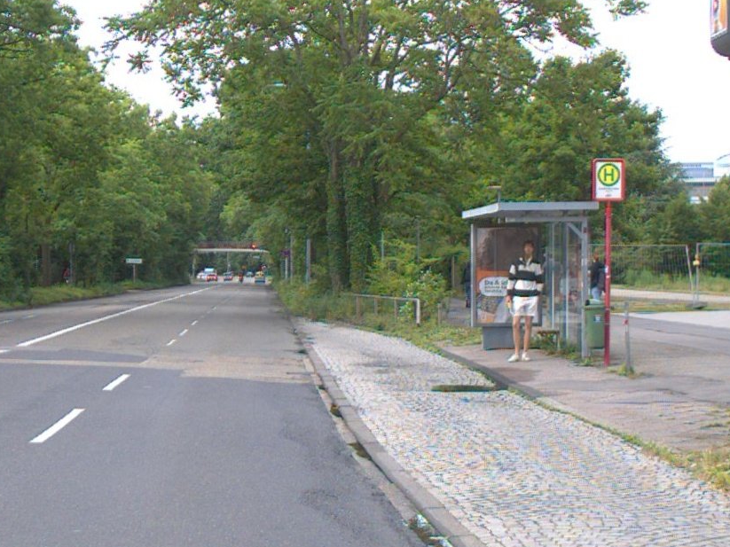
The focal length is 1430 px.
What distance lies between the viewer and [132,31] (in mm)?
45855

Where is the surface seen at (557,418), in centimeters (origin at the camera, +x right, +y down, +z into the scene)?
(208, 150, 1596)

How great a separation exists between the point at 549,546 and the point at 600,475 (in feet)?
9.49

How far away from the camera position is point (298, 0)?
4909cm

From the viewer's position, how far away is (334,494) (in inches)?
415

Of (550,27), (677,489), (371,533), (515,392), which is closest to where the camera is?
(371,533)

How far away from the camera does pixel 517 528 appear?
360 inches

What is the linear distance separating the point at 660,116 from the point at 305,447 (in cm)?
4866

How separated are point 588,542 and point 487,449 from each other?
449 cm

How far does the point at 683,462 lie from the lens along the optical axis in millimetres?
11780

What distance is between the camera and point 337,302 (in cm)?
4574

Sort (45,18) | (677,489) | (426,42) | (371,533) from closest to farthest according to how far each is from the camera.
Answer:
1. (371,533)
2. (677,489)
3. (45,18)
4. (426,42)

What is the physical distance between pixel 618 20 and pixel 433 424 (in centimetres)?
3213

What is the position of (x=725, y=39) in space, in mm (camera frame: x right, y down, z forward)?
(2927, -1829, 12132)

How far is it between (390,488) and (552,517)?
1936 millimetres

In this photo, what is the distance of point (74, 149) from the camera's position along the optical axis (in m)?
70.6

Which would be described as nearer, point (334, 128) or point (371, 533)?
point (371, 533)

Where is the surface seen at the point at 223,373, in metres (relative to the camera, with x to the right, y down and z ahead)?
(-2.30, 1.56, 23.32)

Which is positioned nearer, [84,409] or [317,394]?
[84,409]

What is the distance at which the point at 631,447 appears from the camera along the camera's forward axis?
13038 millimetres

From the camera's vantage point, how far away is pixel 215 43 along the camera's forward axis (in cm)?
5294

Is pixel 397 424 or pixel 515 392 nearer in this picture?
pixel 397 424

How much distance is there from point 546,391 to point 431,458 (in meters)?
6.43
